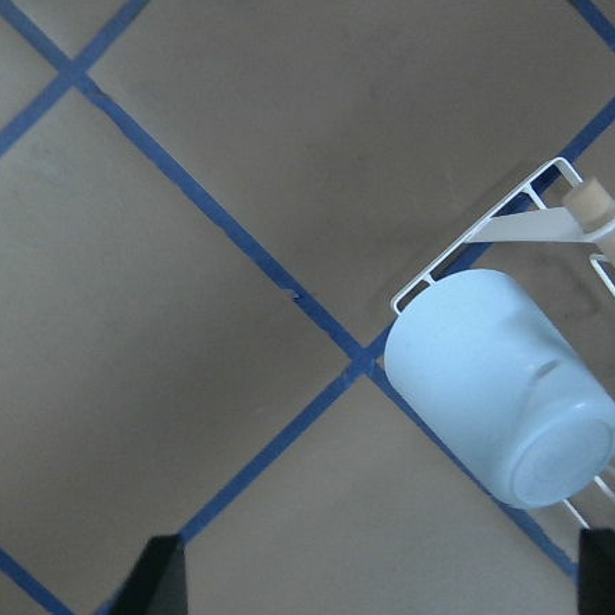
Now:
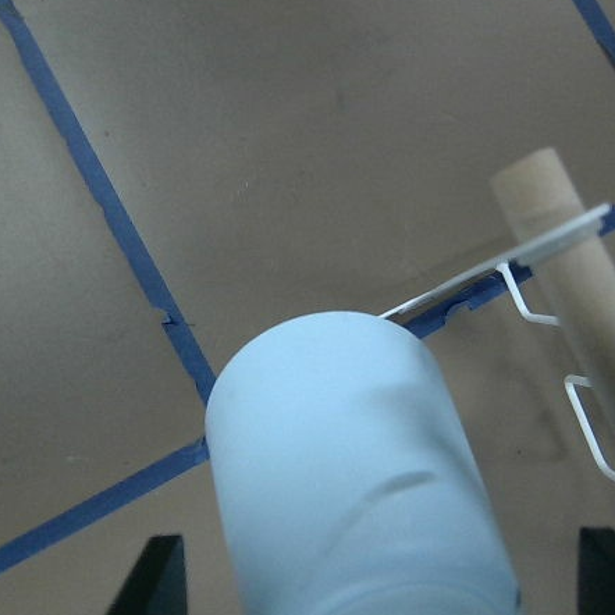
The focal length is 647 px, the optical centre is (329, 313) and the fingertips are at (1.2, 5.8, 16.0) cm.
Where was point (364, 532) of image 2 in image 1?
[535, 401]
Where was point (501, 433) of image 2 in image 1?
[552, 305]
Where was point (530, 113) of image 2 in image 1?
[519, 61]
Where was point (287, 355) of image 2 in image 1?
[440, 313]
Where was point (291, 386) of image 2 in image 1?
[452, 332]
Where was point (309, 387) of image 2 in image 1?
[465, 330]
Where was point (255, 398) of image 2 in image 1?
[428, 343]
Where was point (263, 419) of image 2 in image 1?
[442, 357]
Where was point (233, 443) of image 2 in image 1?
[424, 372]
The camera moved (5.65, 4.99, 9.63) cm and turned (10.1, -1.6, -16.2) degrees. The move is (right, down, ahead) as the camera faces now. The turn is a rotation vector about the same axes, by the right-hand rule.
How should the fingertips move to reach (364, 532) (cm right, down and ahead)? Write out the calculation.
Match in image 1: (535, 401)
Lens distortion: small
Without the rotation = (535, 401) rotated by (-10.1, 1.6, 16.2) degrees = (514, 582)
Shift in x = 514 - 364 = 150 px
Pixels from centre = 514 - 329 = 185 px
Depth = (focal length × move right - pixels from centre × move ahead) / shift = (647 × 5.65 - 185 × 9.63) / 150 = (3655.55 - 1781.55) / 150 = 1874 / 150 = 12.5 cm
Right of the camera = (x - centre x) × depth / focal length = (364 - 329) × 12.5 / 647 = 0.7 cm
Down from the camera = (y - centre y) × depth / focal length = (532 - 313) × 12.5 / 647 = 4.2 cm
Offset = (right, down, depth) - fingertips = (0.7, 4.2, 12.5) - (1.2, 5.8, 16.0) = (-0.5, -1.6, -3.5) cm
Would closing now pinch that exact spot? no
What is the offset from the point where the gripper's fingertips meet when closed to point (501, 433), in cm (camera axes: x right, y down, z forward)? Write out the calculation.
Match in image 1: (552, 305)
Lens distortion: small
Without the rotation = (552, 305) rotated by (-10.1, 1.6, 16.2) degrees = (554, 487)
Shift in y = 487 - 433 = 54 px
Pixels from centre = 487 - 313 = 174 px
Depth = (focal length × move down - pixels from centre × move ahead) / shift = (647 × 4.99 - 174 × 9.63) / 54 = (3228.53 - 1675.62) / 54 = 1552.91 / 54 = 28.8 cm
Right of the camera = (x - centre x) × depth / focal length = (501 - 329) × 28.8 / 647 = 7.7 cm
Down from the camera = (y - centre y) × depth / focal length = (433 - 313) × 28.8 / 647 = 5.3 cm
Offset = (right, down, depth) - fingertips = (7.7, 5.3, 28.8) - (1.2, 5.8, 16.0) = (6.5, -0.5, 12.8) cm
Would closing now pinch that exact spot? no
